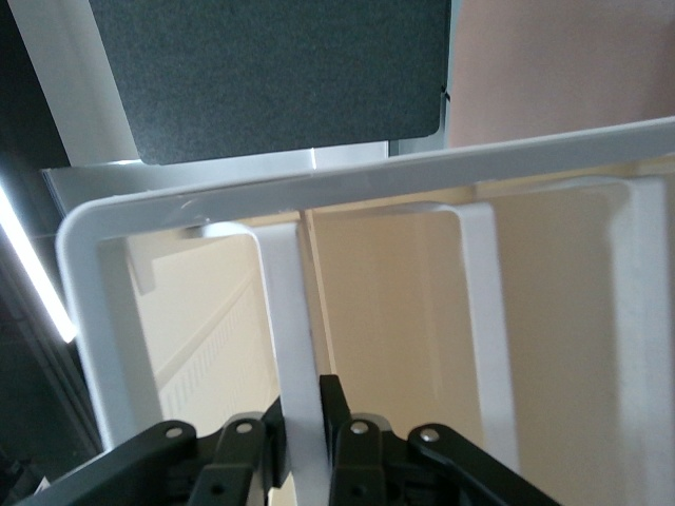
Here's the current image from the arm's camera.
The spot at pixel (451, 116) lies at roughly 23 inches from the camera.
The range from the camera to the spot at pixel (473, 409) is 7 inches.
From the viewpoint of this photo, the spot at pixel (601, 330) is 7 inches away.
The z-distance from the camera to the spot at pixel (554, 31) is 13 inches.
